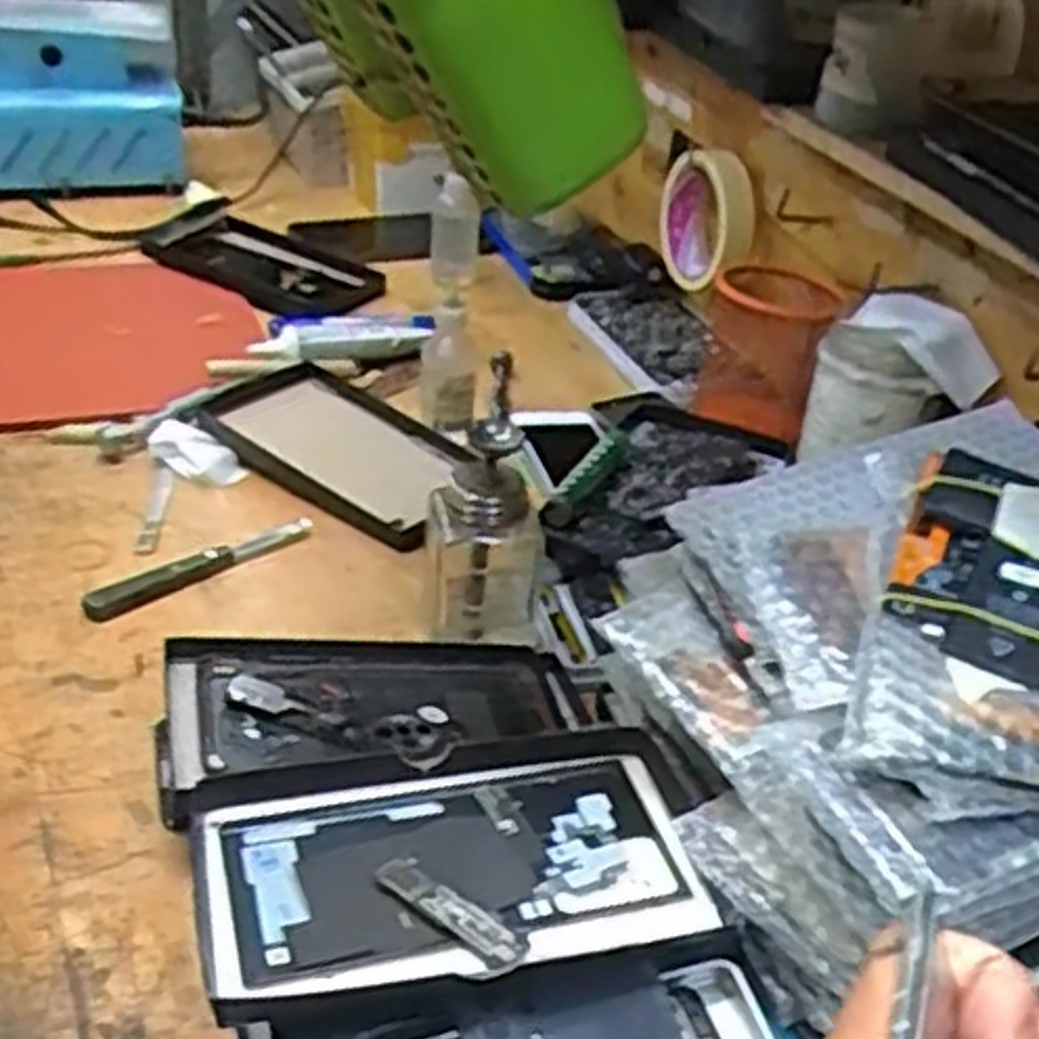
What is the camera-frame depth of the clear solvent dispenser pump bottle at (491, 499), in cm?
60.7
